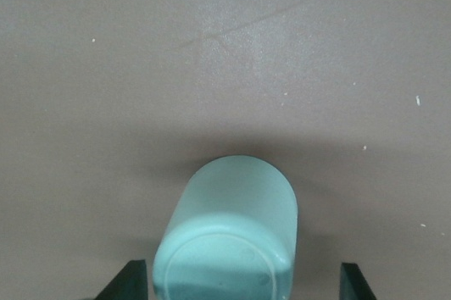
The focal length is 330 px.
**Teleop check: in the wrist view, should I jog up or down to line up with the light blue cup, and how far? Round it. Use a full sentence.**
From the hand camera's perspective, the light blue cup is offset from the gripper centerline by 2 centimetres up.

